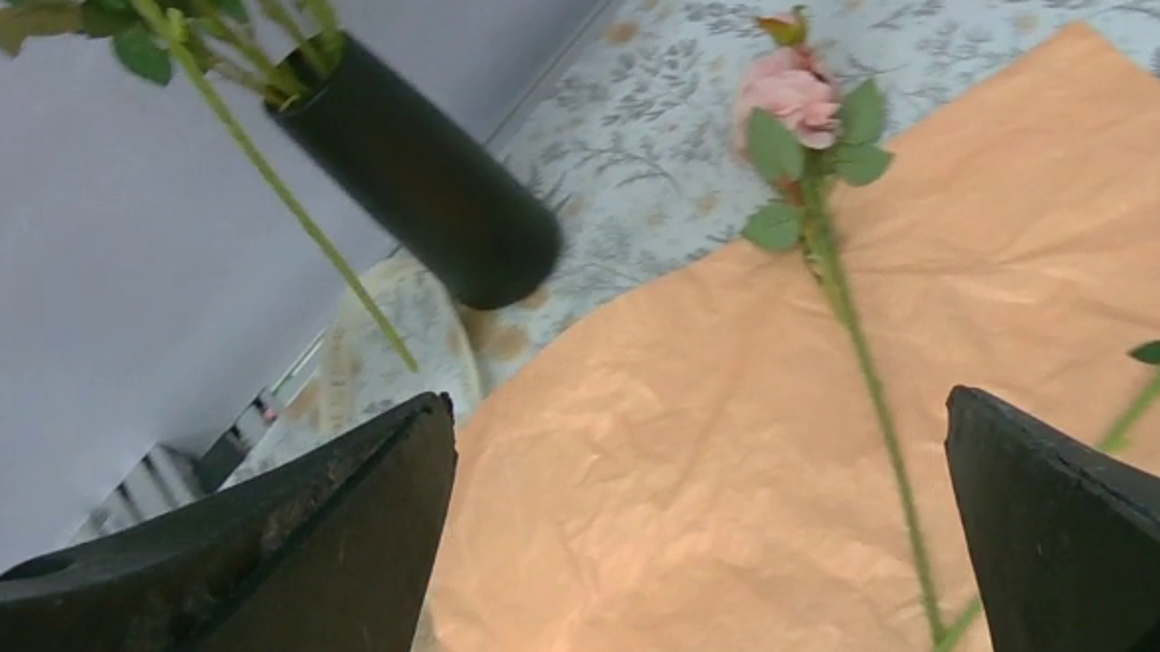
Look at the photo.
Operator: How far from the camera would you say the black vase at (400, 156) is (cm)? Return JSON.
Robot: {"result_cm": 52.9}
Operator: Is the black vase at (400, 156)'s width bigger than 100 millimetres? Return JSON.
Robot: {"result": false}
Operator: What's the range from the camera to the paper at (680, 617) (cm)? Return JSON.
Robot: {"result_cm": 46.6}
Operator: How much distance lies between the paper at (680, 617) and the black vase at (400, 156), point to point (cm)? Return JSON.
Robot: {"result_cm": 32.1}
